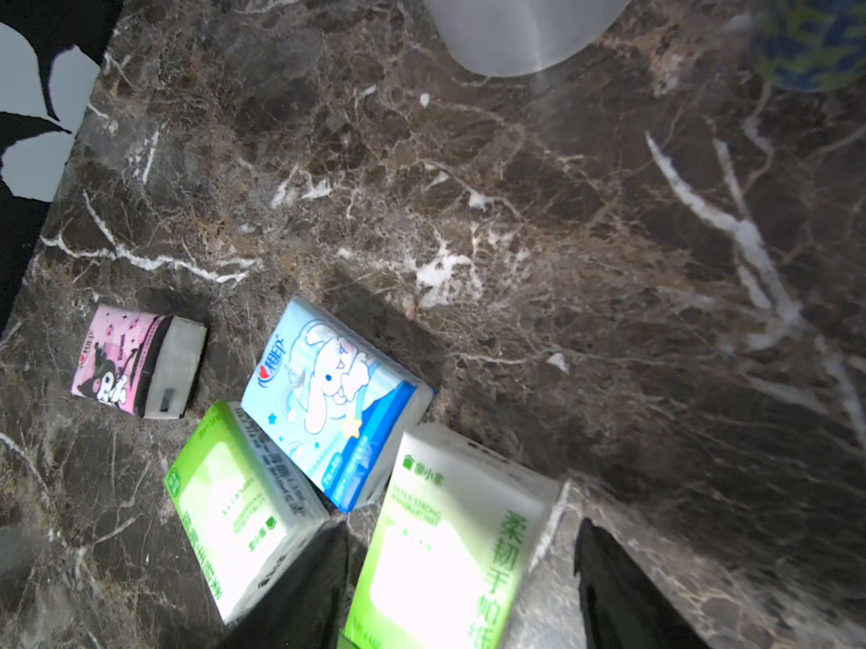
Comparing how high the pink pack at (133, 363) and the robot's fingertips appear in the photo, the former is higher.
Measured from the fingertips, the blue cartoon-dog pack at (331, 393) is 7.8 centimetres away.
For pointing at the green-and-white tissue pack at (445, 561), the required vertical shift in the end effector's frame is down.
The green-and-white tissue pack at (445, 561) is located 3.1 centimetres from the end effector's fingertips.
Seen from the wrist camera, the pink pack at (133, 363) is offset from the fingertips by 17.8 centimetres to the left.
